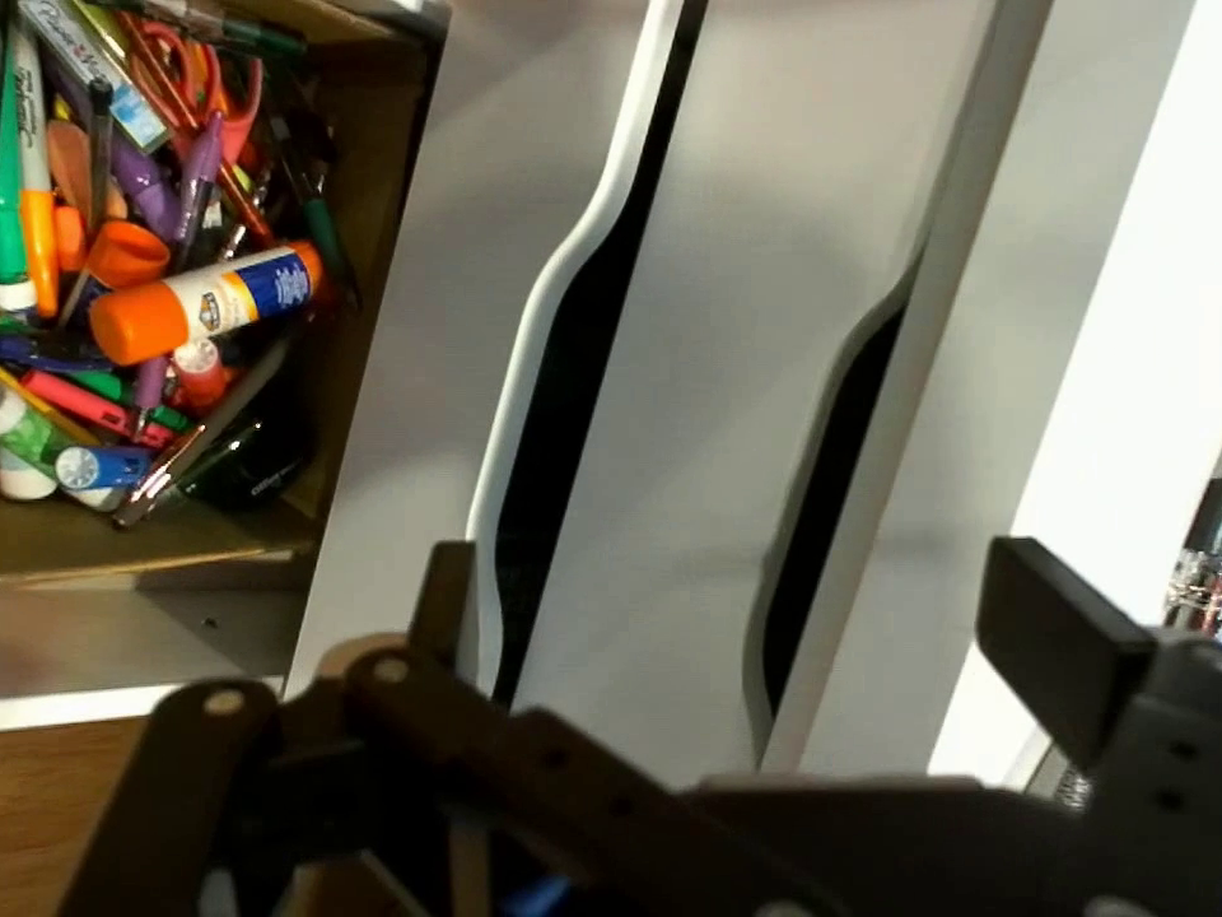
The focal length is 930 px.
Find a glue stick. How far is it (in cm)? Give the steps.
Pixel: (154, 316)
Endpoints: (94, 336), (321, 267)
Size in pixels = sqrt((321 - 94)**2 + (336 - 267)**2) = 237 px
Actual size ~ 9.8 cm
Distance = focal length * actual size / size in pixels = 930 * 9.8 / 237 = 38.5 cm
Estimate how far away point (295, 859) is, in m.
0.114
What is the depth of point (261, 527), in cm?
43.2
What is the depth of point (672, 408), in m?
0.320
